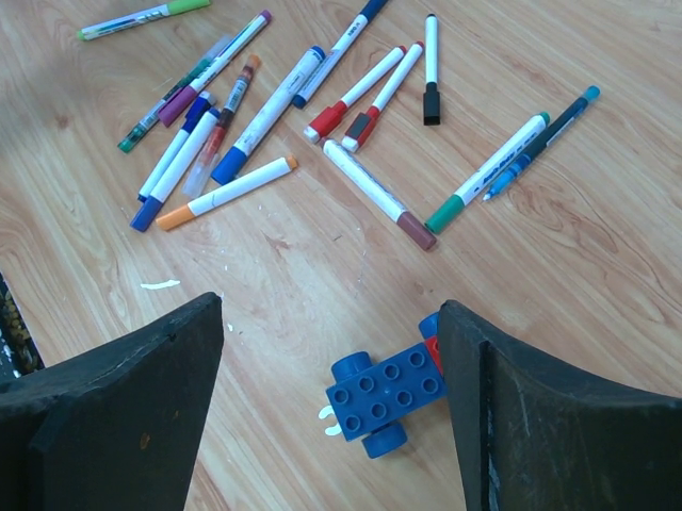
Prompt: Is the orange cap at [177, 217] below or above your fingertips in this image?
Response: above

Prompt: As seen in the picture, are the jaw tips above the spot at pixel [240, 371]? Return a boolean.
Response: true

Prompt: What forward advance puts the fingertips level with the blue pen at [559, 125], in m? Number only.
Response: 0.202

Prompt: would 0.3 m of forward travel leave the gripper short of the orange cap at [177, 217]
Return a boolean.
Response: false

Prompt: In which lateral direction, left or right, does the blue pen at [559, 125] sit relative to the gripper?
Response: right

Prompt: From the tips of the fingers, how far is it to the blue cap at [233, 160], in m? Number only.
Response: 0.252

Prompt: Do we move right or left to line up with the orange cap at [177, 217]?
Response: left

